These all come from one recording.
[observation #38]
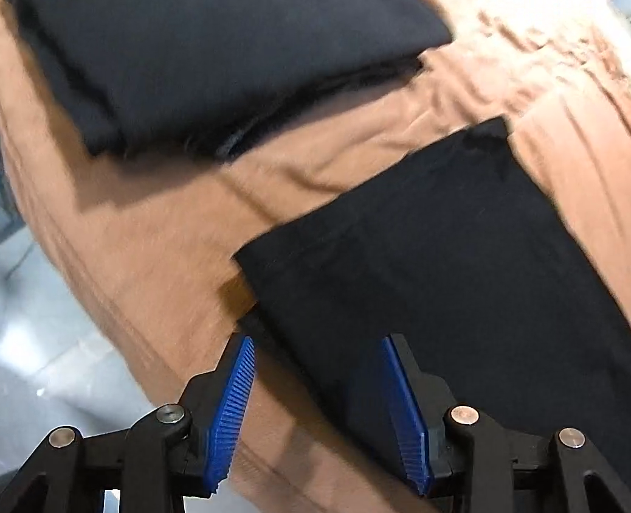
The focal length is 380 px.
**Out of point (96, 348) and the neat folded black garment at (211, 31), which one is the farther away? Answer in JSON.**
{"result": "point (96, 348)"}

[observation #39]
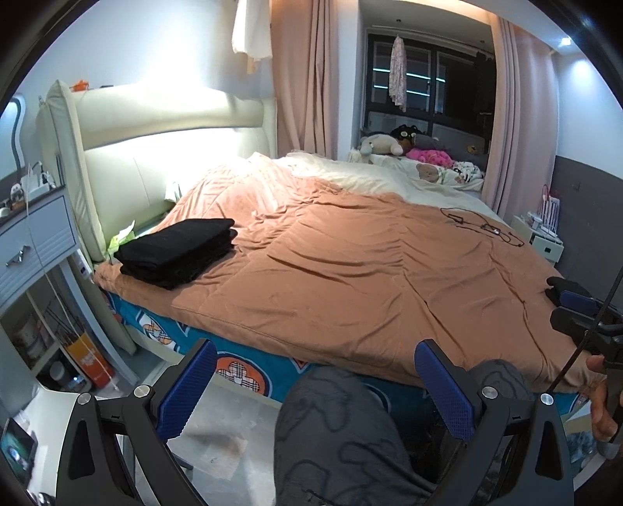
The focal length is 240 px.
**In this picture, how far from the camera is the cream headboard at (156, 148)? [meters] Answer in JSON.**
{"result_m": 0.74}

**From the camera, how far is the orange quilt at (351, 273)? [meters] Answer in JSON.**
{"result_m": 0.57}

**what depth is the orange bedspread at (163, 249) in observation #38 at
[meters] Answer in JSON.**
{"result_m": 0.15}

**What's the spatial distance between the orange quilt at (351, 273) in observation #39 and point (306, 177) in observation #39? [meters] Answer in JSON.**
{"result_m": 0.88}

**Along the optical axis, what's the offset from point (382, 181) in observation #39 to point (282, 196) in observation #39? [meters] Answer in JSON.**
{"result_m": -0.21}

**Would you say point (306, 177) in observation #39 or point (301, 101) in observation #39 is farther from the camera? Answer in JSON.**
{"result": "point (301, 101) in observation #39"}

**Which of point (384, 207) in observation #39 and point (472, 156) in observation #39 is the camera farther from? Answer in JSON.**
{"result": "point (472, 156) in observation #39"}

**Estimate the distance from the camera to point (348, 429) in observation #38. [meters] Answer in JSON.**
{"result_m": 0.15}

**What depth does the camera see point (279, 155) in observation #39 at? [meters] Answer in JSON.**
{"result_m": 1.78}

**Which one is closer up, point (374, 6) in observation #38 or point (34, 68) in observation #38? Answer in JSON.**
{"result": "point (34, 68) in observation #38"}

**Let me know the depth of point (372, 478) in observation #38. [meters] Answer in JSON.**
{"result_m": 0.15}

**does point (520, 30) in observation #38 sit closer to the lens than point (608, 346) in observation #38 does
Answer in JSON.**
{"result": false}

